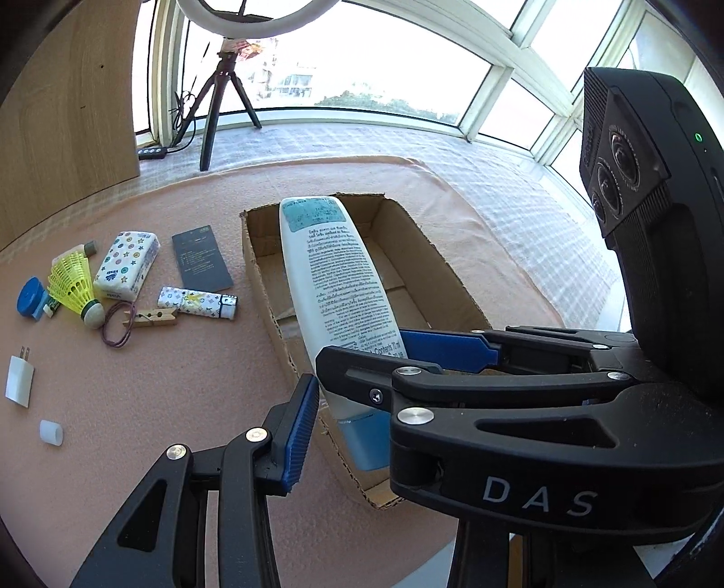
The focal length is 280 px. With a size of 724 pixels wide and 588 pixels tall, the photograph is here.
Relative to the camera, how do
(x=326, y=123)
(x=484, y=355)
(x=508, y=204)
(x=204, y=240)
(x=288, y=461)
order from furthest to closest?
(x=508, y=204) > (x=326, y=123) > (x=204, y=240) > (x=484, y=355) > (x=288, y=461)

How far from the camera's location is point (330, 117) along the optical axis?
53.0 centimetres

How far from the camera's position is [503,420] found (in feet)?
0.16

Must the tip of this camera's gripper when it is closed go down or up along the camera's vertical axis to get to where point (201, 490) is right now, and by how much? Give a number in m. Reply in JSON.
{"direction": "down", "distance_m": 0.020}

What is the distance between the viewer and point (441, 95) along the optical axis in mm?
653

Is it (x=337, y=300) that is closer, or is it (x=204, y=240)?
(x=337, y=300)

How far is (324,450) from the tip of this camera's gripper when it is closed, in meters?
0.10

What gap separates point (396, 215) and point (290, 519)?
0.31 meters

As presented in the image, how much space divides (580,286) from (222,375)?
72.3 cm

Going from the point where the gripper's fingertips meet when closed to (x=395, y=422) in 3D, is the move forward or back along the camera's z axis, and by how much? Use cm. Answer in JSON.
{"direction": "back", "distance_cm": 7.1}

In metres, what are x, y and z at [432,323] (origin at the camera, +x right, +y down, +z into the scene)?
(0.074, 0.015, 0.295)

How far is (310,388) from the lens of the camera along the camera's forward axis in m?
0.10

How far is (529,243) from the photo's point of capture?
0.52m

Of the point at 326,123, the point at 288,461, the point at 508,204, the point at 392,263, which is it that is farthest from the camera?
the point at 508,204

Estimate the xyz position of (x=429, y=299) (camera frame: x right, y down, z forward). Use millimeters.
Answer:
(71, -11, 294)

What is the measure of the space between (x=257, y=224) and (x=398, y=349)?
190 mm

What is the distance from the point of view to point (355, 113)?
57.6cm

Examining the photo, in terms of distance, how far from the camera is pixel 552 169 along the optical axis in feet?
3.85

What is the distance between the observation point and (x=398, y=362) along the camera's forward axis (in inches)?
3.45

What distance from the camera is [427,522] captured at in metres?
0.19

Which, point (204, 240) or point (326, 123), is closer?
point (204, 240)

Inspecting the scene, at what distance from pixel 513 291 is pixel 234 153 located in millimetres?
511

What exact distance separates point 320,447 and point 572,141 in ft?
5.78

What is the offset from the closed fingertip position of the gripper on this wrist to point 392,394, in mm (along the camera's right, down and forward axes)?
(9, -9, -47)

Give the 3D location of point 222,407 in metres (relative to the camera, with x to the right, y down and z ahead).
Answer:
(-0.113, 0.078, 0.194)

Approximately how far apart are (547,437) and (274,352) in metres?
0.22

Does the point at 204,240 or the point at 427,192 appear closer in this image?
the point at 204,240
